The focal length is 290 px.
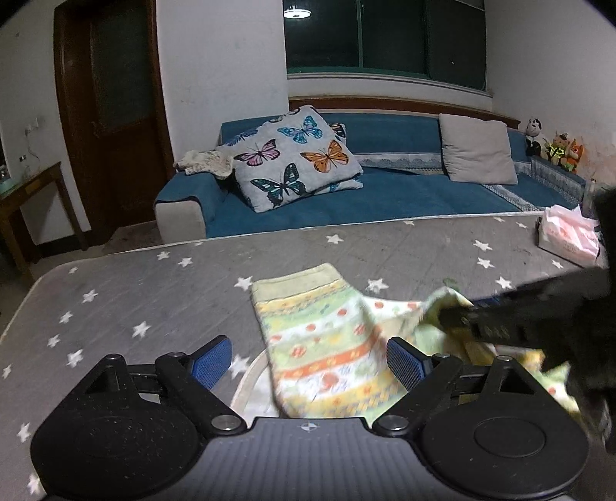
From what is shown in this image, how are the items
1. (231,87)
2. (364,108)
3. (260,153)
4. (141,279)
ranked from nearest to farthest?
1. (141,279)
2. (260,153)
3. (231,87)
4. (364,108)

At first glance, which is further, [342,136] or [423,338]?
[342,136]

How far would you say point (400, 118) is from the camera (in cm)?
153.5

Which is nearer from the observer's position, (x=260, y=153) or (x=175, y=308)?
(x=175, y=308)

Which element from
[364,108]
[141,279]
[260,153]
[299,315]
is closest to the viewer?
[299,315]

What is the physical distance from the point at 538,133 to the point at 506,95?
2.033 ft

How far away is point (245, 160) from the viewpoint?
1281mm

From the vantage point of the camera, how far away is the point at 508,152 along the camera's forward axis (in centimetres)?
152.9

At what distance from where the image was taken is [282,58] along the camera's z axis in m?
1.38

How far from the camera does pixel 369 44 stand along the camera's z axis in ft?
6.10

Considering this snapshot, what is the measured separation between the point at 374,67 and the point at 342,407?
2641 mm

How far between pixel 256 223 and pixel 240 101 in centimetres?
92.3

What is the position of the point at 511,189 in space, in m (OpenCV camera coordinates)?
(1.315, -0.535, 1.491)

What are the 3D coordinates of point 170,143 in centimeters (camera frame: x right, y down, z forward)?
(-89.8, -82.4, 155.8)

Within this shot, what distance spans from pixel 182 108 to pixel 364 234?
1650 mm

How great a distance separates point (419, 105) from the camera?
6.138 feet

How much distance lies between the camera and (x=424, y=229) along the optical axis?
43.6cm

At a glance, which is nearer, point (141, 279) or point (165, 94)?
point (141, 279)

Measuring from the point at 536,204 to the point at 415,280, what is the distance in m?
1.62

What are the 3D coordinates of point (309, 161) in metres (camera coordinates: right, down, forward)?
(-0.004, -0.526, 1.305)

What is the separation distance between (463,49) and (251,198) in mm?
2599

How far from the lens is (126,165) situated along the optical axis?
66.81 inches

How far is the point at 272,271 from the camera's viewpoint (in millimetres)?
364
